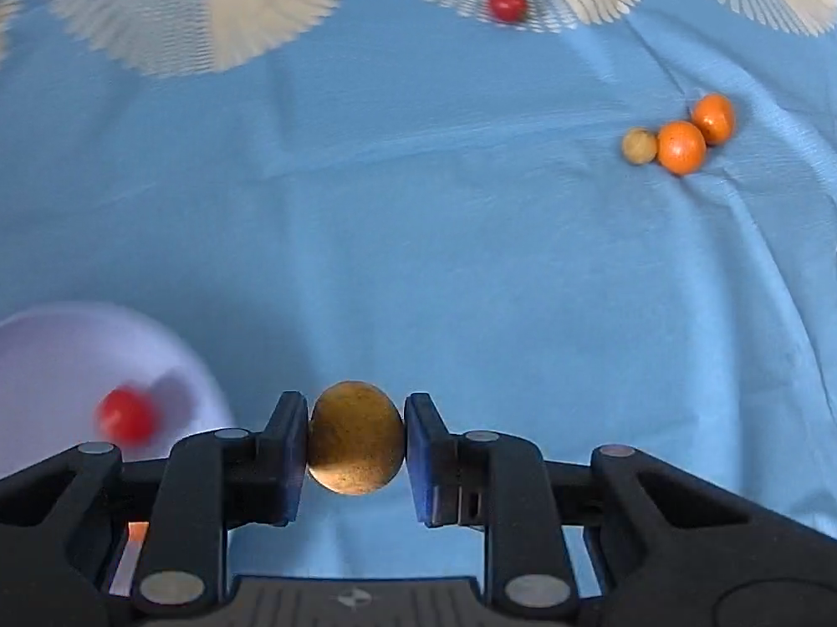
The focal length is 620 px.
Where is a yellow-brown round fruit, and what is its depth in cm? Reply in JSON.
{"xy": [355, 435], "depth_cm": 12.7}
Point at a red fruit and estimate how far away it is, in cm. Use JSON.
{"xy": [127, 413], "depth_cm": 29.5}
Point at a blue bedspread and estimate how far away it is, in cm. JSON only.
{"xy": [406, 201], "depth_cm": 39.3}
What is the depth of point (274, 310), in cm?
35.5
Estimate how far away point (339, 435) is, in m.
0.128
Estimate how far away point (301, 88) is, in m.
0.443
